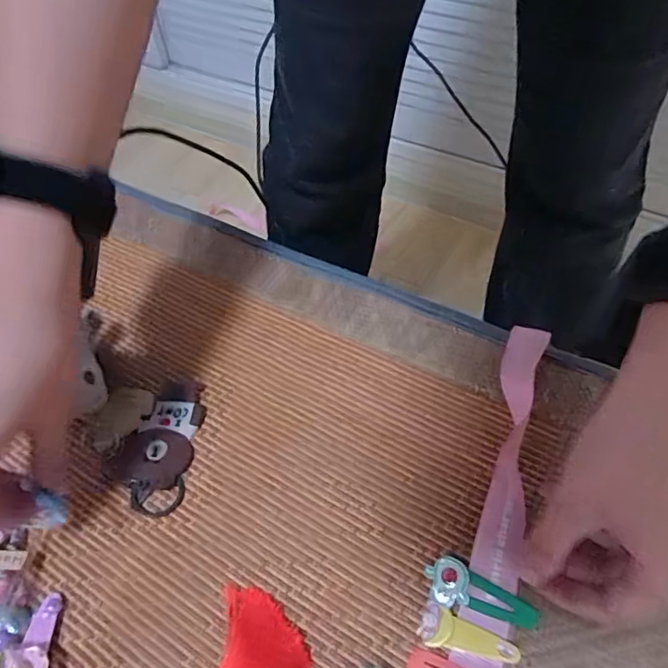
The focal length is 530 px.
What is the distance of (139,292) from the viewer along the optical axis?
0.410 metres

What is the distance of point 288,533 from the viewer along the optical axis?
11.58 inches

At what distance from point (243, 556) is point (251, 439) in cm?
7.1

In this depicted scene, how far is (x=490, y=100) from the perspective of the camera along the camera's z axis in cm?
103.0

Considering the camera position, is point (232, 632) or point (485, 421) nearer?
point (232, 632)

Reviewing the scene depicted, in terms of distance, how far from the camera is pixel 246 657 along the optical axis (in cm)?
25.5

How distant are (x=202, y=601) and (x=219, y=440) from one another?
0.093 meters

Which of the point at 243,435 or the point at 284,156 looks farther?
the point at 284,156

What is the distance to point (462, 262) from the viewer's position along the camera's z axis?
3.613ft

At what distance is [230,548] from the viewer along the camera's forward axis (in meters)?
0.291

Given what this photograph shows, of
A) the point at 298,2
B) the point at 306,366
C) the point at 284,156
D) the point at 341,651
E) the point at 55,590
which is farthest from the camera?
the point at 284,156

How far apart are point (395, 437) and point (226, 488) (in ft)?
0.347

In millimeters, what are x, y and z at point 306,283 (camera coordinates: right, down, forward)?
(-21, -37, 402)

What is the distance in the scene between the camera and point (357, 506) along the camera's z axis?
29.9 centimetres

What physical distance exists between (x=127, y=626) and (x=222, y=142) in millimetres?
575

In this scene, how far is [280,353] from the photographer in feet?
1.203

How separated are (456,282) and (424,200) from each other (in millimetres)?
187

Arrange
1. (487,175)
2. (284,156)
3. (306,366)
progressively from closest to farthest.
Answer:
(306,366) < (284,156) < (487,175)

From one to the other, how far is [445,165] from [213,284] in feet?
2.795

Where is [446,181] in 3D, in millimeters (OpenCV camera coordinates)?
(237, -318, 1131)

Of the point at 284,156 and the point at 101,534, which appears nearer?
the point at 101,534

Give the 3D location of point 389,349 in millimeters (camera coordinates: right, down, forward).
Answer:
(38, 11, 358)

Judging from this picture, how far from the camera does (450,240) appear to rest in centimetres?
111.5
